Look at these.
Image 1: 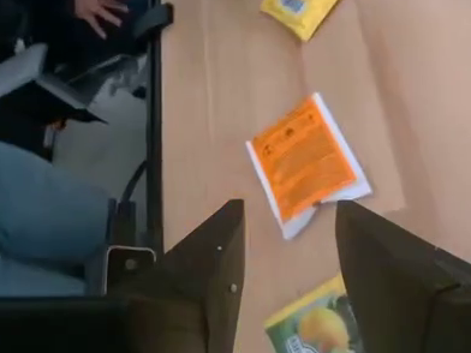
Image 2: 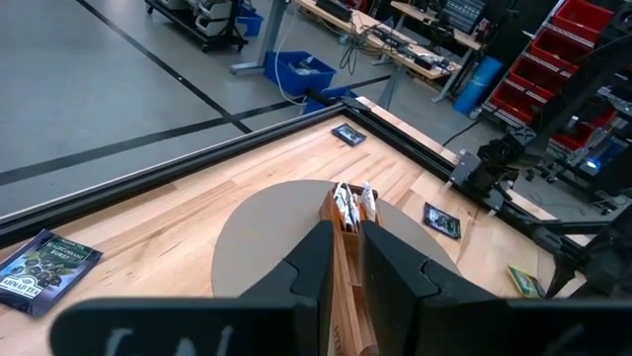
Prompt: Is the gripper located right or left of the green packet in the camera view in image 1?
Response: left

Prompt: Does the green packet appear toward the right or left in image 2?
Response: left

